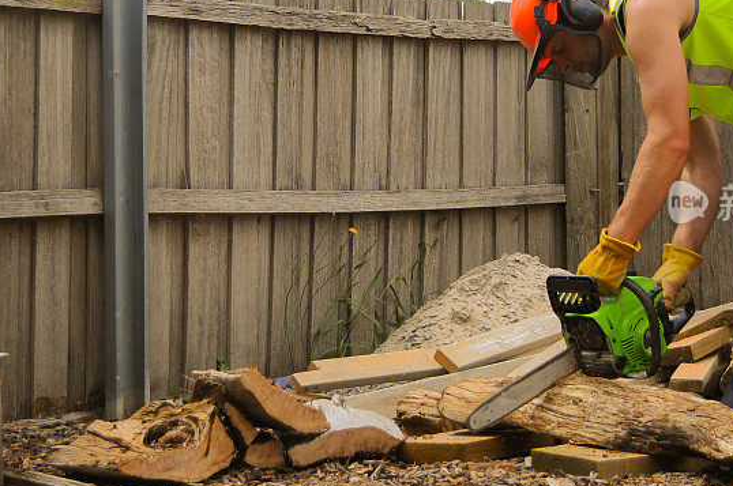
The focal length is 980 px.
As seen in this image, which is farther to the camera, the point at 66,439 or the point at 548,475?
the point at 66,439

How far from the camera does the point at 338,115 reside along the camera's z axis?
6.05 m

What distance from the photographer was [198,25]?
5465 millimetres

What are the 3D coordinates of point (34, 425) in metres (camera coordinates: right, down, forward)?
(-1.63, 0.90, 4.98)

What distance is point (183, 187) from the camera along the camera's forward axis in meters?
5.48

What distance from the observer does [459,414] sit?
4.10 meters

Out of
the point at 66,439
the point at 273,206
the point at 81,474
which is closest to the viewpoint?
the point at 81,474

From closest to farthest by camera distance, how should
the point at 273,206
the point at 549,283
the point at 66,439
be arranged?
the point at 549,283 < the point at 66,439 < the point at 273,206

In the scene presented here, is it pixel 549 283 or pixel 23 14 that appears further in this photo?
pixel 23 14

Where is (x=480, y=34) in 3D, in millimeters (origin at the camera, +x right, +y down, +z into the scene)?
(768, -1408, 6542)

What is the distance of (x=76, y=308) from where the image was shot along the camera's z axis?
5.23 metres

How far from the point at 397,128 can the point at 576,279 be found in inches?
128

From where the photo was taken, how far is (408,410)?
4387 mm

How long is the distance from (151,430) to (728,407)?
7.19ft

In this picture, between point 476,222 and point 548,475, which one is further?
point 476,222

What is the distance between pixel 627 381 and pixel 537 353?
1.48m

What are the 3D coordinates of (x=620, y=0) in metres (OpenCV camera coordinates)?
(0.92, -0.88, 3.49)

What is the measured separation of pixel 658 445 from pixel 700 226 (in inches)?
38.9

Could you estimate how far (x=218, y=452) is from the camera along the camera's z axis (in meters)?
3.88

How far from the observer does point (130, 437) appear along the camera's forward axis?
12.9 feet

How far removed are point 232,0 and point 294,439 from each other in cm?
275

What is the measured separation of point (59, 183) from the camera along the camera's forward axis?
508 cm

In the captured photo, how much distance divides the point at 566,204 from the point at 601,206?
0.27 m
